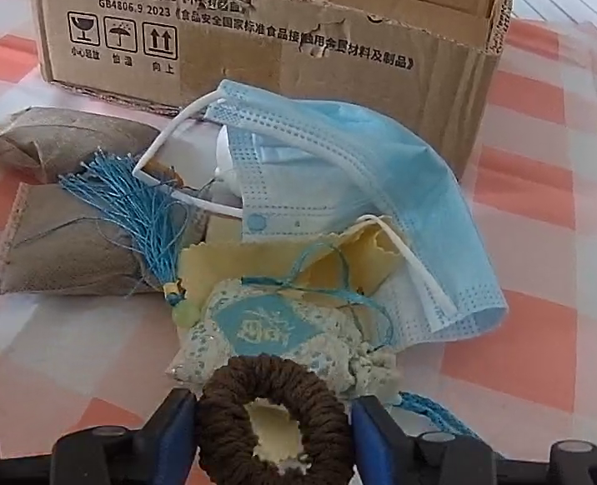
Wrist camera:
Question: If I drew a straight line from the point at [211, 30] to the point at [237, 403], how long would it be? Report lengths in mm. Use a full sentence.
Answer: Taking depth into account, the point at [211, 30] and the point at [237, 403] are 207 mm apart.

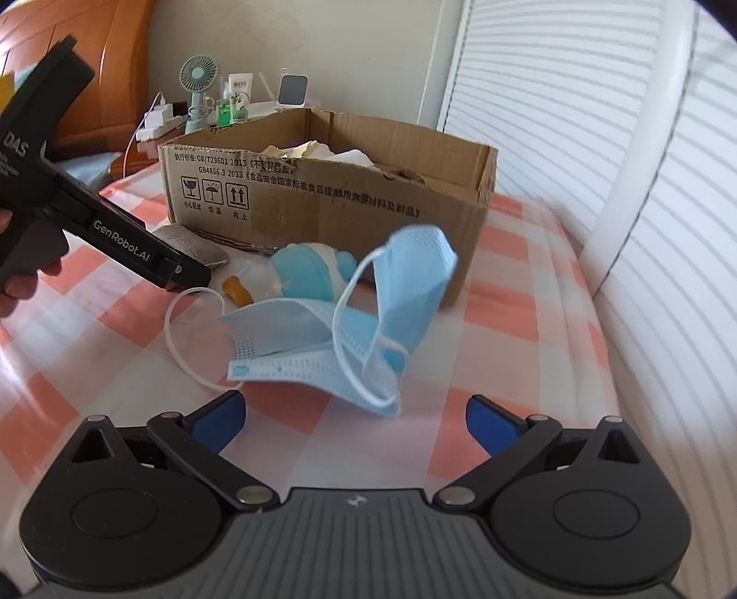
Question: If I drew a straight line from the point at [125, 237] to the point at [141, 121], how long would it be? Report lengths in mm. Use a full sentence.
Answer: Taking depth into account, the point at [125, 237] and the point at [141, 121] are 839 mm apart.

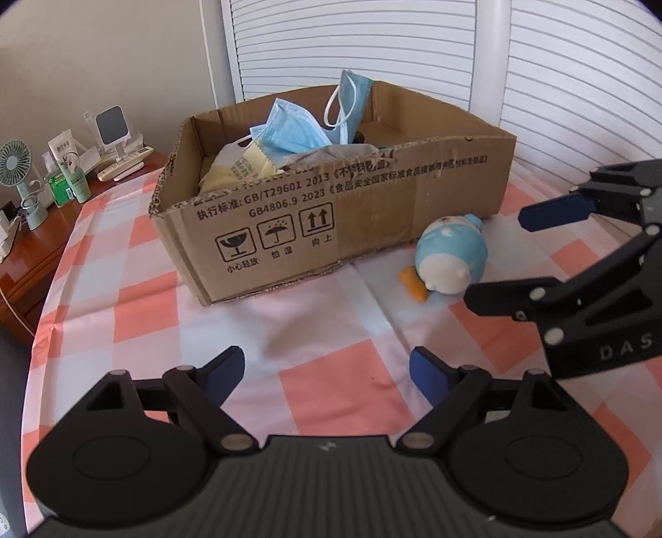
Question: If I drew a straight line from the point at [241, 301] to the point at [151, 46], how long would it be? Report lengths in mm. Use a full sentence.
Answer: Taking depth into account, the point at [241, 301] and the point at [151, 46] are 882 mm apart.

